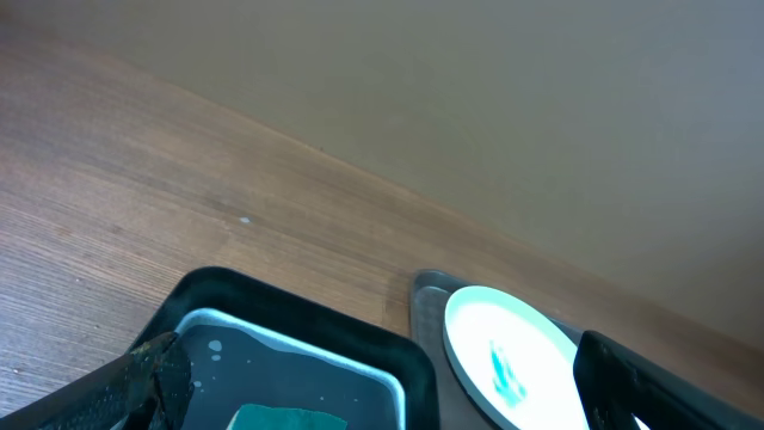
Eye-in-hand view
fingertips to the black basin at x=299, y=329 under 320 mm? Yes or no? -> Yes.
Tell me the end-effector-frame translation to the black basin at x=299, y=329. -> Left by 62 mm / down by 130 mm / forward by 150 mm.
